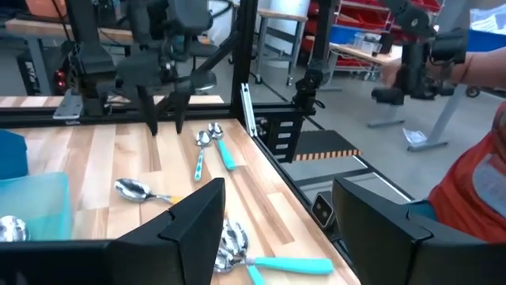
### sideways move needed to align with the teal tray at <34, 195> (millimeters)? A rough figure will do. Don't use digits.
Left: three hundred twenty-four millimetres

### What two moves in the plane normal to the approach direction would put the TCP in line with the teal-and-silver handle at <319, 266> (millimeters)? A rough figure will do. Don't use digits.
Right: seventy-seven millimetres and down: two hundred twenty-two millimetres

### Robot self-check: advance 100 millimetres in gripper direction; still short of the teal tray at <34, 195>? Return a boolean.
True

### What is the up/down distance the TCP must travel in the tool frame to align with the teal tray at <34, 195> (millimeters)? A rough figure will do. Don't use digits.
Down: one hundred thirty-three millimetres

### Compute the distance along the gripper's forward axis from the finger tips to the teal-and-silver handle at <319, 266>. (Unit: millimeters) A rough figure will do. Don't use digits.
One hundred seventy-seven millimetres

